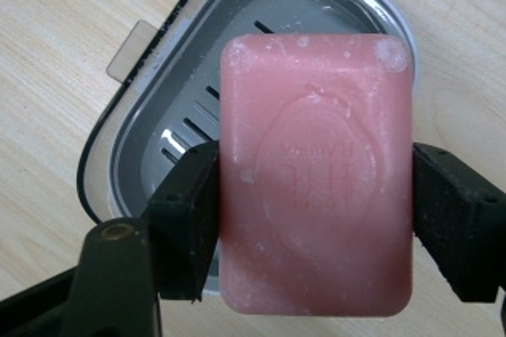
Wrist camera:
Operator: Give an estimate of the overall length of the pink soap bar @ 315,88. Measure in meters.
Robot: 0.070 m
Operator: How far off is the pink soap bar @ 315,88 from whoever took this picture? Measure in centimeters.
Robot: 8.4 cm
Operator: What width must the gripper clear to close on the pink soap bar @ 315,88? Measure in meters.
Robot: 0.048 m
